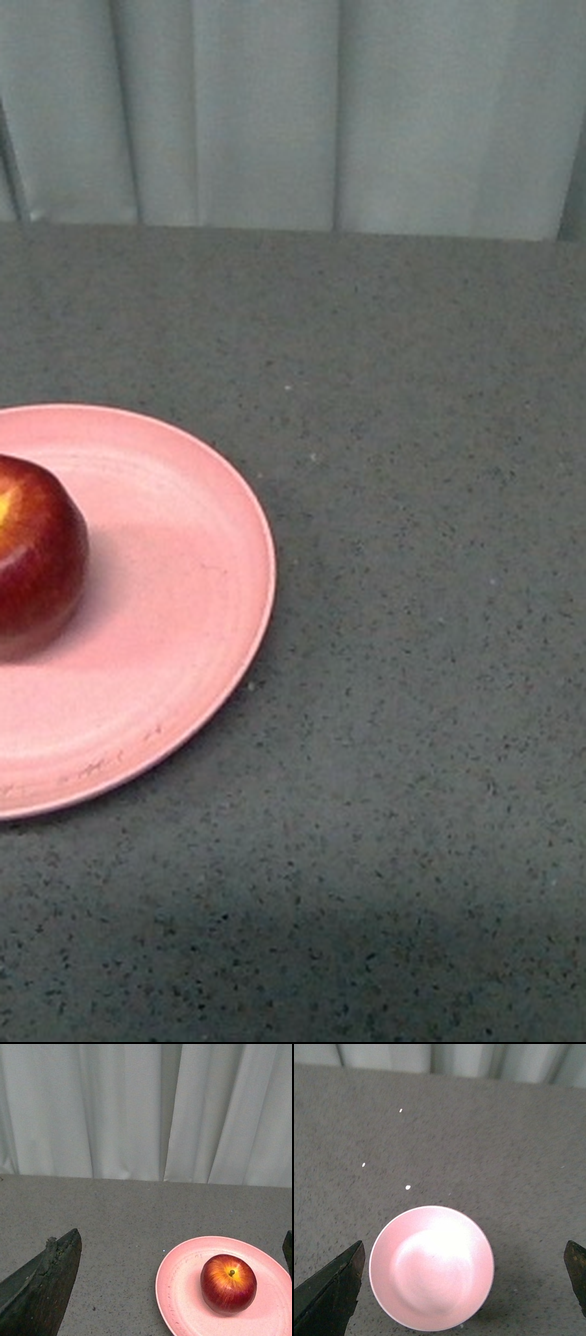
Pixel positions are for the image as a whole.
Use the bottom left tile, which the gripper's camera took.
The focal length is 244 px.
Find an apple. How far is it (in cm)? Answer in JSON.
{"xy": [228, 1283], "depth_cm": 33.4}
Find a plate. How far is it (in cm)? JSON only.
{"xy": [176, 1287], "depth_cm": 39.9}
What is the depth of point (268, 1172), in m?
0.685
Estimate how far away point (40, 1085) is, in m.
0.559
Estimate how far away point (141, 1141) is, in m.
0.634
